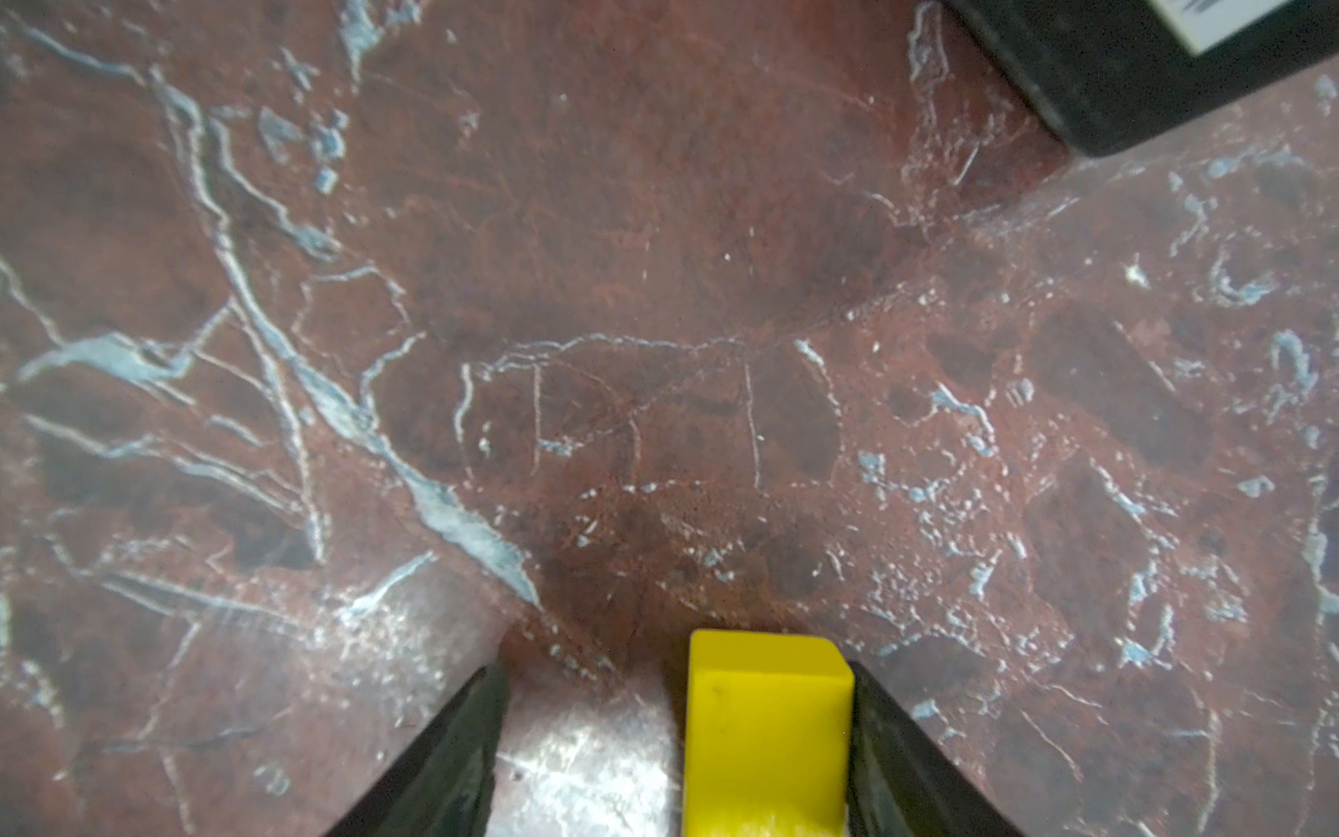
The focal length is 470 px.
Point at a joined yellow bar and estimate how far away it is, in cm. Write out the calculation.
Location: (769, 684)
Endpoints: (686, 732), (849, 740)
Span in pixels = sqrt((849 - 686)^2 + (740 - 732)^2) = 163 px
True span: about 2.9 cm
Depth = focal length * true span / span in pixels = 470 * 2.9 / 163 = 8.4 cm
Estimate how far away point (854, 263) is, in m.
0.104
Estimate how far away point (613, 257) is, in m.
0.098
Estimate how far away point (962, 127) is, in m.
0.105
